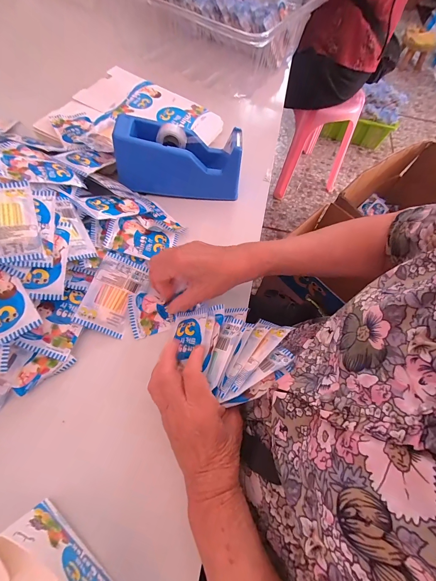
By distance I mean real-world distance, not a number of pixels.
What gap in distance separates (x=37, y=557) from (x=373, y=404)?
27.6 centimetres

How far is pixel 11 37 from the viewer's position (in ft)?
2.762

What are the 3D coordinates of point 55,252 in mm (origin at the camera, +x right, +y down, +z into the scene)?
(-197, -46, 321)

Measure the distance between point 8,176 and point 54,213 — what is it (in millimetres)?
71

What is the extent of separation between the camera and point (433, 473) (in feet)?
0.451

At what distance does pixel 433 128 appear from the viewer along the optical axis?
6.029ft

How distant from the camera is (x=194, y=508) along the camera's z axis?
0.808 ft

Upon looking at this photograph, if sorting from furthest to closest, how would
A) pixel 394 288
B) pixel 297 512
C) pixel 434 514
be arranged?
pixel 394 288, pixel 297 512, pixel 434 514

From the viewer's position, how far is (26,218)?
30.7cm

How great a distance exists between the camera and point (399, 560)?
0.459 feet

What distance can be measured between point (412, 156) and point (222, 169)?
0.987 meters

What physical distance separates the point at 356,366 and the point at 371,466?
70 mm

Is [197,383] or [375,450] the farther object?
[197,383]

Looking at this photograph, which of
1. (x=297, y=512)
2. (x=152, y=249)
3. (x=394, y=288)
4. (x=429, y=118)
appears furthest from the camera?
(x=429, y=118)

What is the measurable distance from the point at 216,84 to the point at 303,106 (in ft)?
2.095

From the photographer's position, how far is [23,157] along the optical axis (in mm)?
369

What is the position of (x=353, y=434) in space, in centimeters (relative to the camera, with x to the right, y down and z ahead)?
(9.6, 10.1, 18.6)

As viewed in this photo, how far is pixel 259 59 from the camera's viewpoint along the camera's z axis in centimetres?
67.8

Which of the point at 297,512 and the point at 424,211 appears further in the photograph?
the point at 424,211

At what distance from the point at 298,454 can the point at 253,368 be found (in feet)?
0.299

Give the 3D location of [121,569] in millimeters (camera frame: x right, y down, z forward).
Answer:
(-90, 262, 248)

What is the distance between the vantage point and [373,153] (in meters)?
1.654

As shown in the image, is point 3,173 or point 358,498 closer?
point 358,498
